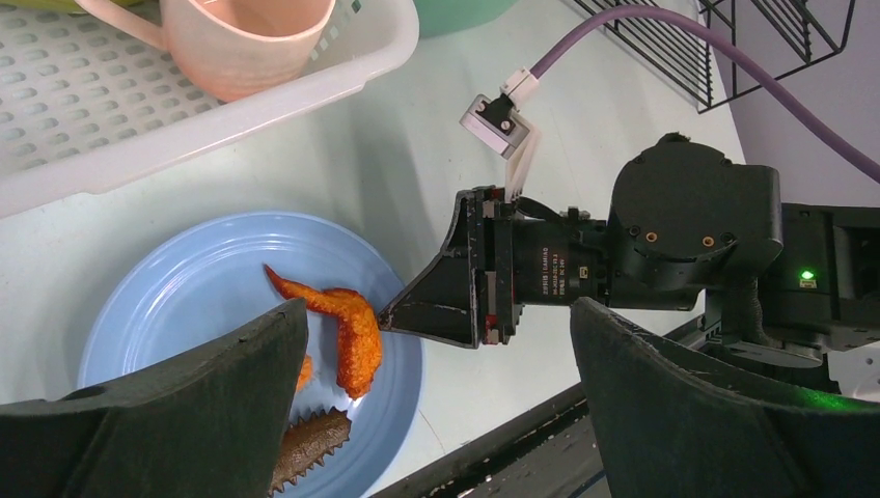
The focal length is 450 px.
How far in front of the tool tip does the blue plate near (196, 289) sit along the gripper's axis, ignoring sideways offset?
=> Around 7.4 centimetres
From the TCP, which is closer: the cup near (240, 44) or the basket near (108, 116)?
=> The cup
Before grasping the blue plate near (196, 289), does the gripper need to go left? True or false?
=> True
